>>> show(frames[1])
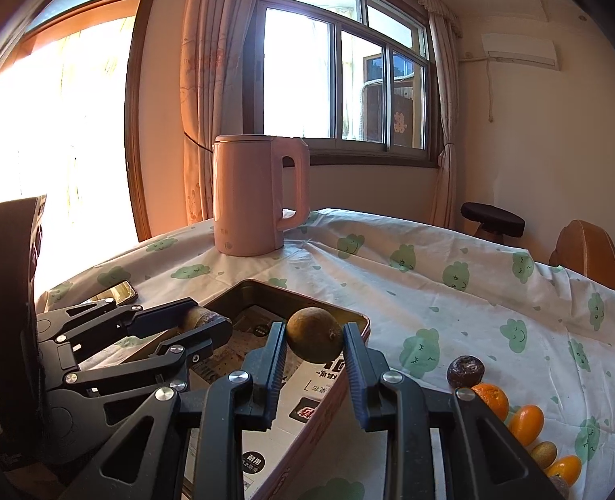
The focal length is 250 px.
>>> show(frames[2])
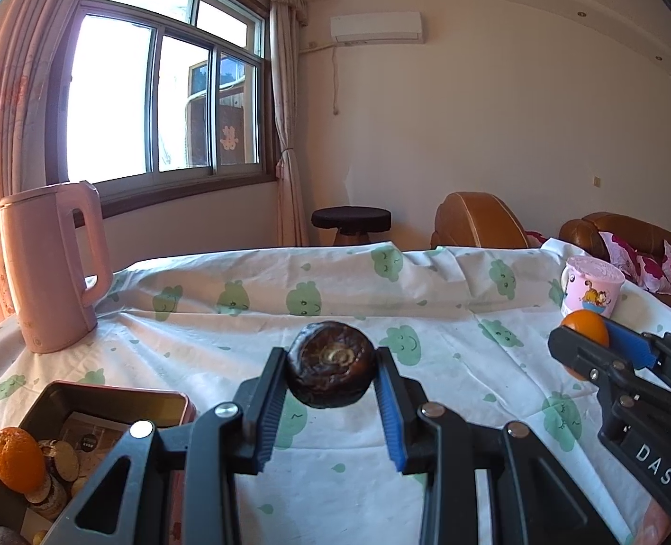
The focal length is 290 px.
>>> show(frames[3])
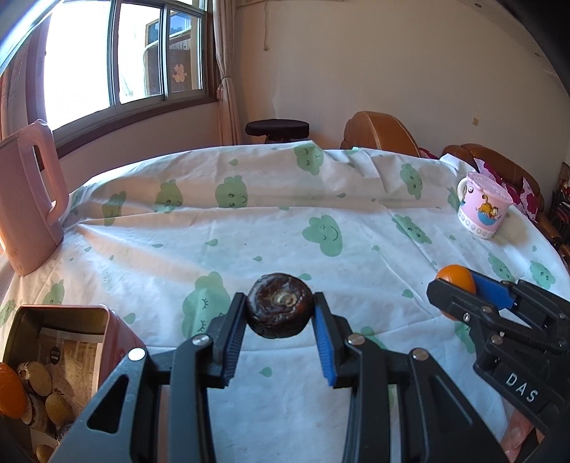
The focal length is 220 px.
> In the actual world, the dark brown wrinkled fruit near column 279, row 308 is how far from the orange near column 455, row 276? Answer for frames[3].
I'd say 11.7 cm.
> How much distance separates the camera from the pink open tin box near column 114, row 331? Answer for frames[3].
9.9 cm.
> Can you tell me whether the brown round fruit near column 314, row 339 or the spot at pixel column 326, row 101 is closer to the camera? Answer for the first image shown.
Should be the brown round fruit near column 314, row 339.
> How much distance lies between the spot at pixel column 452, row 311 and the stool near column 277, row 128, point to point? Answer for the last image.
Around 194.1 cm, point to point.
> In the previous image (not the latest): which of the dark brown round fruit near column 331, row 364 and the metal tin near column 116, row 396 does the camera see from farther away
The metal tin, it's more distant.
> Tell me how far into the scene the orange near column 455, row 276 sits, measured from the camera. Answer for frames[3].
It's roughly 10.8 cm from the lens.
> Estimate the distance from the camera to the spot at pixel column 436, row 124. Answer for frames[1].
It's roughly 186.6 cm from the lens.
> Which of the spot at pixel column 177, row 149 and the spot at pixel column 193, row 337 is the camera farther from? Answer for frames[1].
I'd go with the spot at pixel column 177, row 149.
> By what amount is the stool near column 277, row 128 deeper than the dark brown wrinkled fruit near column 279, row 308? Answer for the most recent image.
Roughly 161.7 cm farther from the camera.
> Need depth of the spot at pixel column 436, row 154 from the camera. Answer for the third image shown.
Roughly 188.6 cm from the viewpoint.
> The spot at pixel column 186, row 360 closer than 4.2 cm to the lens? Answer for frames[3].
nope
